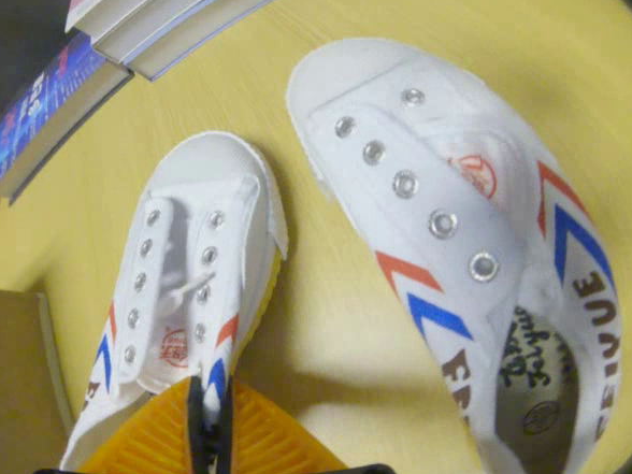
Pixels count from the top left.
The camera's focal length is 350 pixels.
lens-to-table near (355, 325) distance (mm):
175
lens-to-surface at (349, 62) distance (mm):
160
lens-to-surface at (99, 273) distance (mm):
246
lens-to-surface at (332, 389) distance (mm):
170
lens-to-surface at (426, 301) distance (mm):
125
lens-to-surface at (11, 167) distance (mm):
294
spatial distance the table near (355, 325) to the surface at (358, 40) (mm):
171
